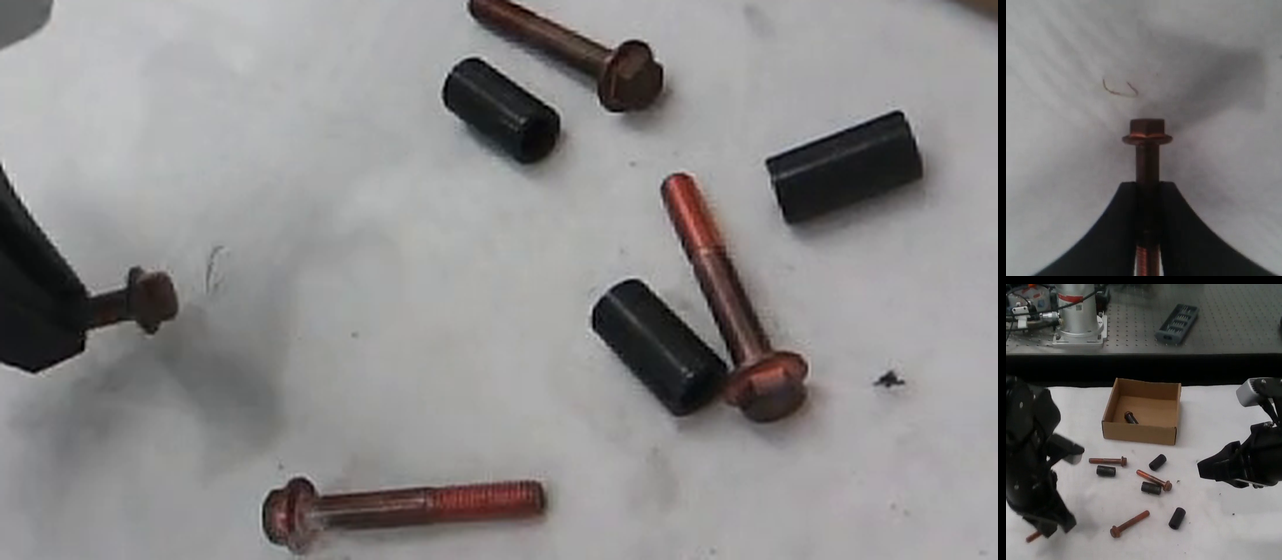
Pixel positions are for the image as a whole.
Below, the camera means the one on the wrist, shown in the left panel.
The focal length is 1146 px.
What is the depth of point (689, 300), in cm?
29.9
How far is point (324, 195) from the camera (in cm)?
35.6
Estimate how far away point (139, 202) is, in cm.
38.4
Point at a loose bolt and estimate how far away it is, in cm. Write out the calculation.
Position in the image: (408, 509)
Edge pixels: (263, 515), (544, 515)
Span in the image = 544 - 263 = 281 px
Real span ~ 7.4 cm
Distance = focal length * real span / span in the image = 1146 * 7.4 / 281 = 30.2 cm
